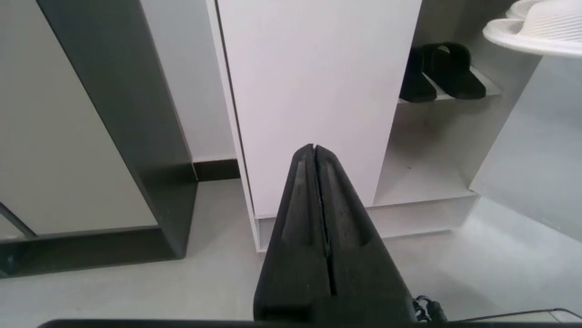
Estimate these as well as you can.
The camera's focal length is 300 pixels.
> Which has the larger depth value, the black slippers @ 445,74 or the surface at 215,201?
The surface at 215,201
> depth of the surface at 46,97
40.8 cm
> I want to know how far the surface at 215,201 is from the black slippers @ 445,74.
63.1 cm
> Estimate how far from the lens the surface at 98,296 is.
64.4 cm
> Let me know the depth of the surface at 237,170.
88.1 cm
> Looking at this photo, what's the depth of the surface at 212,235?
75.2 cm
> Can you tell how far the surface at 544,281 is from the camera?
66.4 cm
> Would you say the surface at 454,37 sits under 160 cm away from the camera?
Yes
